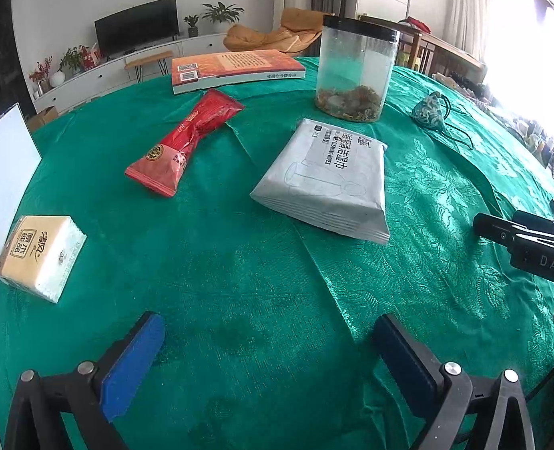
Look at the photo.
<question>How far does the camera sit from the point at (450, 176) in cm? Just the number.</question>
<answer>19.3</answer>
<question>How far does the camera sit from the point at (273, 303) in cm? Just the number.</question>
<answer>11.4</answer>
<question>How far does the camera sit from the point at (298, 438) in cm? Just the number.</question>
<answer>7.2</answer>
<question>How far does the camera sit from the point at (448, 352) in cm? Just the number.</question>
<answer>9.4</answer>
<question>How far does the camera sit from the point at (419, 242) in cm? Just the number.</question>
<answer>14.0</answer>
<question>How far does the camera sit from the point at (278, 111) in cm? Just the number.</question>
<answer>24.8</answer>
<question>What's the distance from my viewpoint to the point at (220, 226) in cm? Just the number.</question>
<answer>14.3</answer>
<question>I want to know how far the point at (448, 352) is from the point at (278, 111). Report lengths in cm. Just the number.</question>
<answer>25.9</answer>
